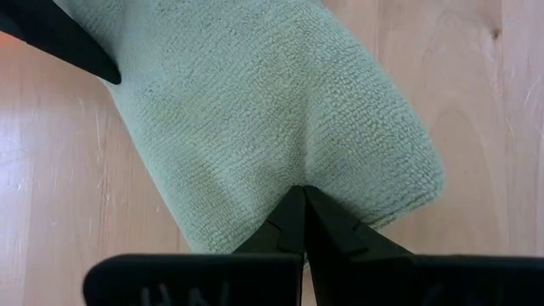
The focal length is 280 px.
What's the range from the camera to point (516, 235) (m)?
~0.101 metres.
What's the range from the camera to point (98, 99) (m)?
~0.147 metres.
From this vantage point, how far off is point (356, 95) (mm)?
~100 millimetres.
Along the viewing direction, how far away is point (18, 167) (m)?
~0.156 metres.
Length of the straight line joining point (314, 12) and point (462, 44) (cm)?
~6.2 centimetres.
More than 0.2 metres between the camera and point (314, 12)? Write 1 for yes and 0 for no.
0
